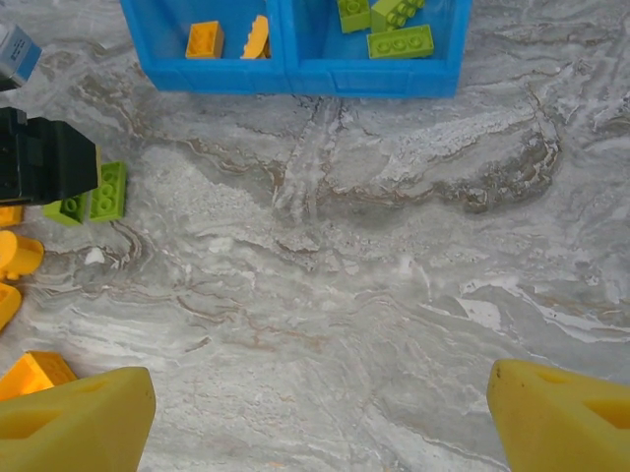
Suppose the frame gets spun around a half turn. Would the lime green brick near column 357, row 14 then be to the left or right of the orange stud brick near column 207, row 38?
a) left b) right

a) left

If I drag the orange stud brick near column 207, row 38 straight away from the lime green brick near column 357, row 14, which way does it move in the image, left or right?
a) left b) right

a) left

